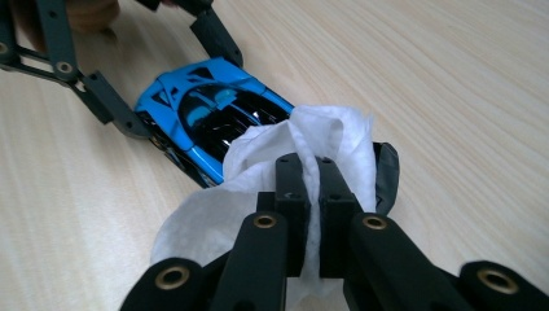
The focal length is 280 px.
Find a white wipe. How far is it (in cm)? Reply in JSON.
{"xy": [325, 131], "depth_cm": 11.1}
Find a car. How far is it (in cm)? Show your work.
Pixel: (205, 100)
Opposite edges: (166, 154), (246, 73)
Size in pixels = √((246 - 166)² + (154 - 73)²) = 114 px
Actual size ≈ 6.7 cm
Depth = focal length · actual size / size in pixels = 280 · 6.7 / 114 = 16.5 cm
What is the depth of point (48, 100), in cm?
18.0
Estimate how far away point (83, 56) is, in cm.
20.5
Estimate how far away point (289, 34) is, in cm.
23.2
